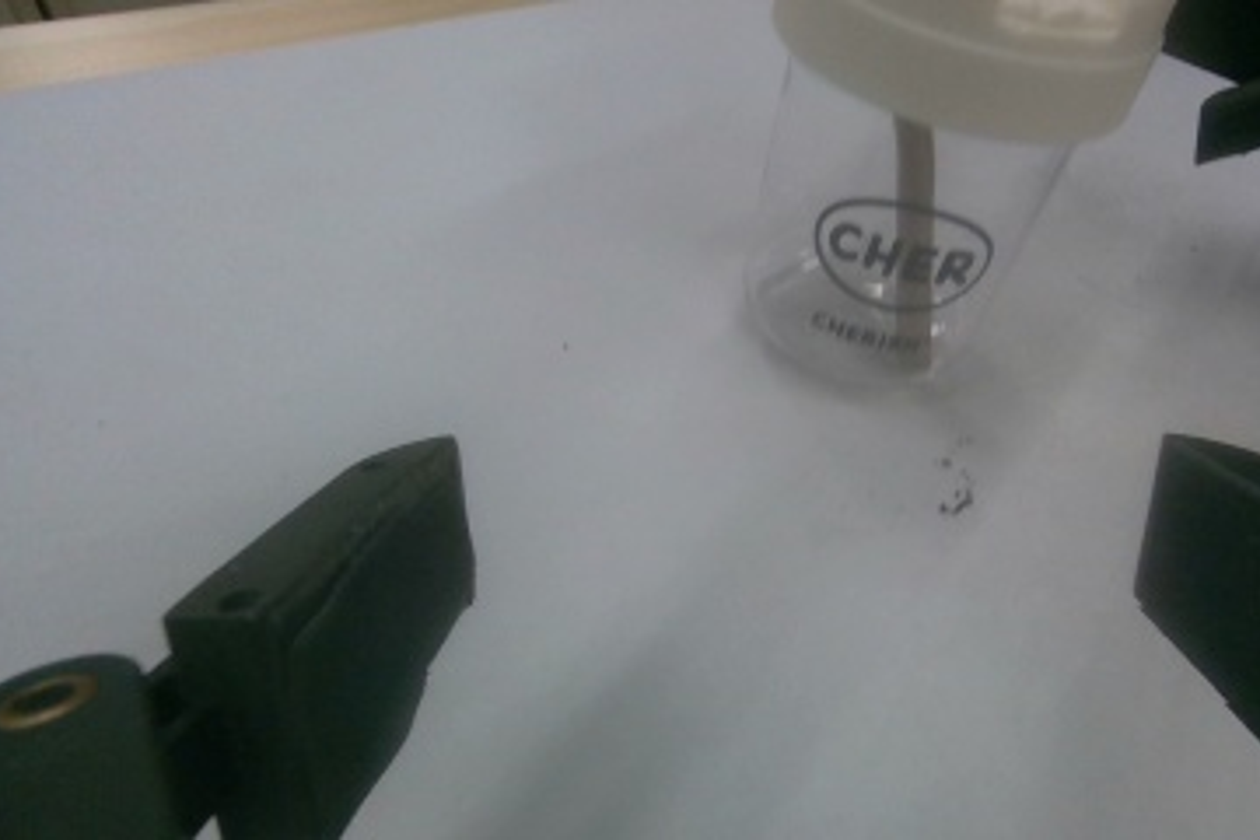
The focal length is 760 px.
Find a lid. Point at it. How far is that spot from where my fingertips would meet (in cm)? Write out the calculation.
Where the fingertips would meet: at (793, 471), depth ≈ 11.4 cm
Lid: at (999, 68), depth ≈ 13.9 cm
Ahead = object depth - fingertip depth = 13.9 - 11.4 = 2.5 cm
Right of the fingertips ≈ 4.0 cm
Down from the fingertips ≈ -7.2 cm
Distance = √(ahead² + right² + down²) = √(2.5² + 4.0² + (-7.2)²) = 8.6 cm
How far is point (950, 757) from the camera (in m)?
0.15
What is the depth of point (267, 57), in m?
0.29
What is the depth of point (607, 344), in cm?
21.8
